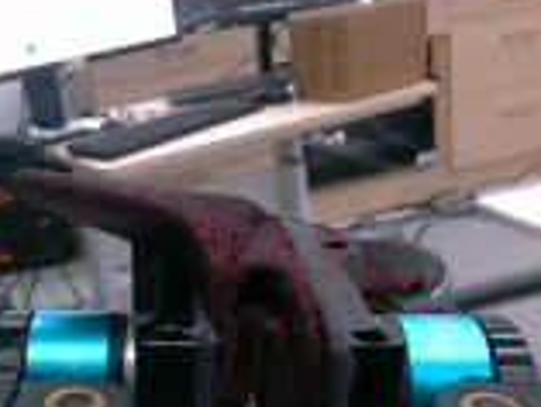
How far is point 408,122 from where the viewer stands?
2.899 metres

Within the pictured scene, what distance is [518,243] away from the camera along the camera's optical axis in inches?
95.70

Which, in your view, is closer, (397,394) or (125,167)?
(397,394)

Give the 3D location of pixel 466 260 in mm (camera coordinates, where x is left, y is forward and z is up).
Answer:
(-577, 2330, -174)

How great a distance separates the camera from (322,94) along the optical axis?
5.248 ft

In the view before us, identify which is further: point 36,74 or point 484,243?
point 484,243

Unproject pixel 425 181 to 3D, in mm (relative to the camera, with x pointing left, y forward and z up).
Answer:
(-558, 2874, 79)

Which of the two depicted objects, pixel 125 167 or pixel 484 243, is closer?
pixel 125 167

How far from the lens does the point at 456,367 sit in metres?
0.084

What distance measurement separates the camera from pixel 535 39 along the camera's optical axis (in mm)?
2883

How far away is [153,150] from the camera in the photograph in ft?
4.446

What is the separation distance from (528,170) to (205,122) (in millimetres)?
1900

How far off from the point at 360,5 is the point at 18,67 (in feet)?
2.322

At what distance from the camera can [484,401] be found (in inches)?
2.91

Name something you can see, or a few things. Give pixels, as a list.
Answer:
- tie (249, 294)

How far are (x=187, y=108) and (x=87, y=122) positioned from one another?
0.726 feet

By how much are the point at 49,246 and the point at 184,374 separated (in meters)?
2.672

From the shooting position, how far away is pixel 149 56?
234.9 cm
